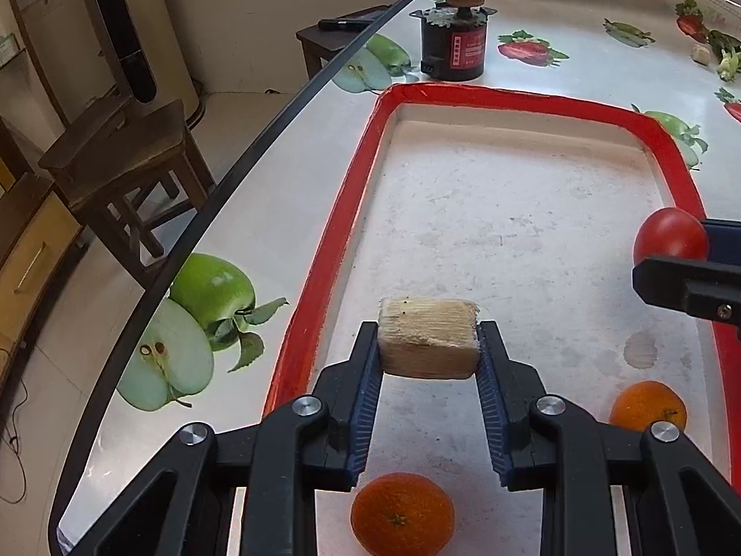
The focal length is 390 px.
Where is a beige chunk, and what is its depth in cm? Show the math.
Pixel: (427, 338)
Opposite edges: (377, 338), (477, 338)
Size in the image = 477 - 377 = 100 px
Physical size ≈ 2.9 cm
Depth = focal length * physical size / size in the image = 390 * 2.9 / 100 = 11.3 cm
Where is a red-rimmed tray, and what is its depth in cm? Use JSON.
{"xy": [313, 326], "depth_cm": 15.9}
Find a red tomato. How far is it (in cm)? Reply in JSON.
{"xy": [669, 231], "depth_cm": 12.1}
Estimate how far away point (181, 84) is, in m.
1.500
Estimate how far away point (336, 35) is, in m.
1.043
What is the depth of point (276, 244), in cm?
20.1
